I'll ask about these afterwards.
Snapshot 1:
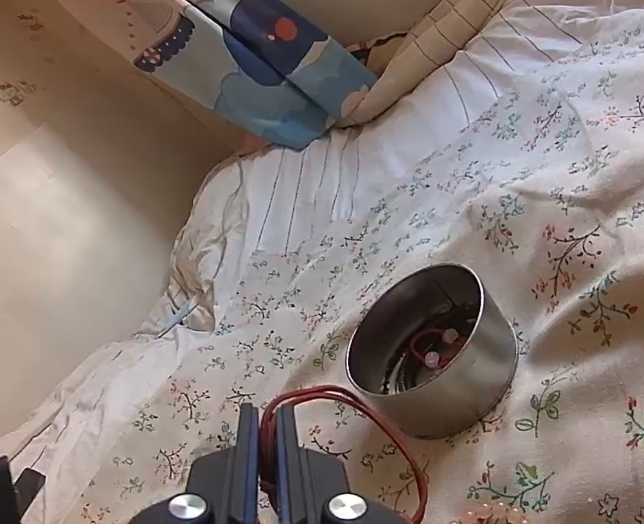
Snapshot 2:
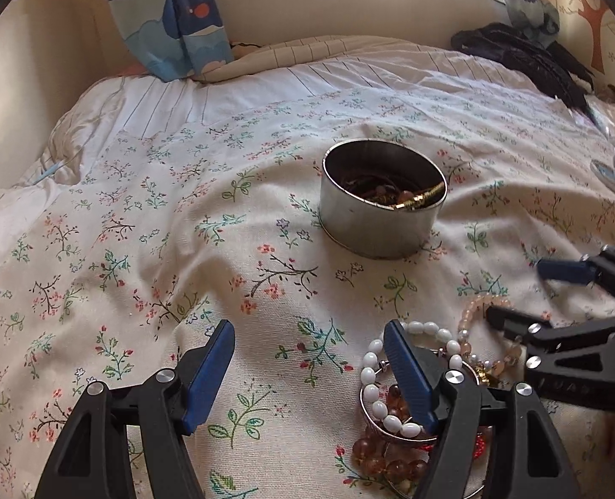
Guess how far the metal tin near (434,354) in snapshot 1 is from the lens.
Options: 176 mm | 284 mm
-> 284 mm
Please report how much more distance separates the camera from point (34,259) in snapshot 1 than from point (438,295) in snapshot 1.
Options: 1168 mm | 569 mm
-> 569 mm
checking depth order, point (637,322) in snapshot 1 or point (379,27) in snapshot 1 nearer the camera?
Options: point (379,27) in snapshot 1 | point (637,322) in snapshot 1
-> point (637,322) in snapshot 1
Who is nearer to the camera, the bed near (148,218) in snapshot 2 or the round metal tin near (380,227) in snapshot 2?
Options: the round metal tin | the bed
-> the round metal tin
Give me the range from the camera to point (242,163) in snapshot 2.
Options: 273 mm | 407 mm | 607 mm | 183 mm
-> 273 mm
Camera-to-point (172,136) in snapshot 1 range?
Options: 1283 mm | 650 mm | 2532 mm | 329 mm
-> 1283 mm
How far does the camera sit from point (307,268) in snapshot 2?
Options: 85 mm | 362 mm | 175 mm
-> 175 mm
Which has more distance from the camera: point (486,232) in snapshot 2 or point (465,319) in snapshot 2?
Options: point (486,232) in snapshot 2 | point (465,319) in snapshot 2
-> point (486,232) in snapshot 2
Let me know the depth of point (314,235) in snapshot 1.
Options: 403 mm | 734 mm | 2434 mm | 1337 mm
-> 734 mm
